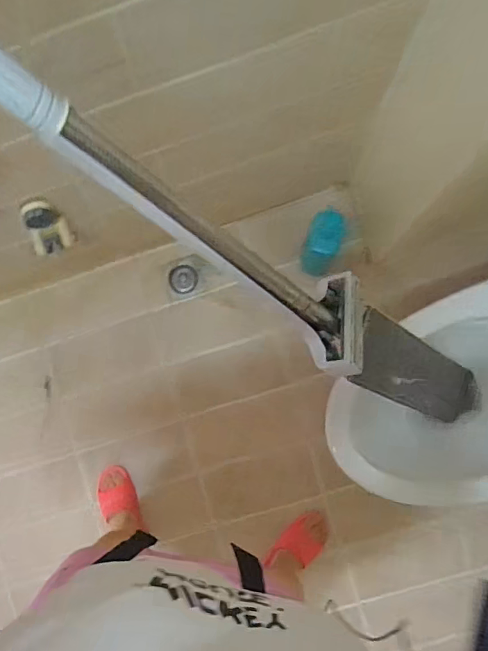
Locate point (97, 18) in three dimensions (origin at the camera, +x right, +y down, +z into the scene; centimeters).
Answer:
(-18.3, -35.6, 68.4)

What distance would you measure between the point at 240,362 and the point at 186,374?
0.146 m

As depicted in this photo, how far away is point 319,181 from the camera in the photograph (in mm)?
1309

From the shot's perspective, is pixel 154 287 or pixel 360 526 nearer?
pixel 360 526

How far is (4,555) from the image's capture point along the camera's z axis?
114.6 cm

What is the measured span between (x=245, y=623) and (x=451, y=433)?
930mm

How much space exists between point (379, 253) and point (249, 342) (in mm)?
377

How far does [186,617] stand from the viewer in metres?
0.245

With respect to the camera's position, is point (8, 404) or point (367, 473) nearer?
point (367, 473)

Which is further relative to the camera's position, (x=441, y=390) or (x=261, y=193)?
(x=261, y=193)

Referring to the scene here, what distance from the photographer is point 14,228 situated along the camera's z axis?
1.010m

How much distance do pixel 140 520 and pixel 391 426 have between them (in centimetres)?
65.4

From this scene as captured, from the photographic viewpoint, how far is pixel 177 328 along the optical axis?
1325 millimetres

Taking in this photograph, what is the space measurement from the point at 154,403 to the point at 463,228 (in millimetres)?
860

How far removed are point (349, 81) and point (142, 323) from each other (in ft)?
2.276

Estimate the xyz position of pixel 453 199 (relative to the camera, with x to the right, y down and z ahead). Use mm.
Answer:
(474, -266, 1279)

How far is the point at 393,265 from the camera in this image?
1.308 meters

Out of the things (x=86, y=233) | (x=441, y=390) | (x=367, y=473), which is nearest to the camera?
(x=367, y=473)

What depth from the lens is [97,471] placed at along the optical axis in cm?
122.3

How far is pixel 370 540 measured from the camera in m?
1.193

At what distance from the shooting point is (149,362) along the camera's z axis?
51.71 inches

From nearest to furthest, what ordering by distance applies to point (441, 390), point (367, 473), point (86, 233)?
point (367, 473), point (441, 390), point (86, 233)

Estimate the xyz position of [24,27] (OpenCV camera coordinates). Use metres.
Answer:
(-0.267, -0.342, 0.667)
